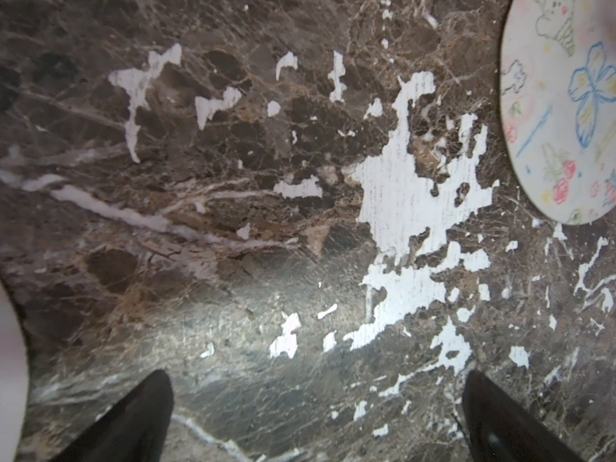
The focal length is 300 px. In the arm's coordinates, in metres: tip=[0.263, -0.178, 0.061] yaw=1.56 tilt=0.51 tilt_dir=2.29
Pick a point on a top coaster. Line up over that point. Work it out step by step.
Top coaster: pixel (583, 76)
Spot straight below the gripper: (273, 313)
Offset right in the image ~ 0.213 m
Offset up in the image ~ 0.120 m
Image right, in the arm's axes = (cos(yaw), sin(yaw)) = (cos(1.56), sin(1.56)) = (0.011, 1.000)
Image up, in the arm's axes = (-sin(yaw), cos(yaw)) = (-1.000, 0.011)
Move = offset right * image right + offset up * image up = 0.213 * (0.011, 1.000) + 0.120 * (-1.000, 0.011) = (-0.118, 0.214) m
Goal = tip + move = (0.263, -0.178) + (-0.118, 0.214) = (0.145, 0.036) m
Distance to move = sqrt((-0.118)**2 + 0.214**2) = 0.244 m
Lined up already (within 0.02 m)? 0.244 >= 0.02, so no
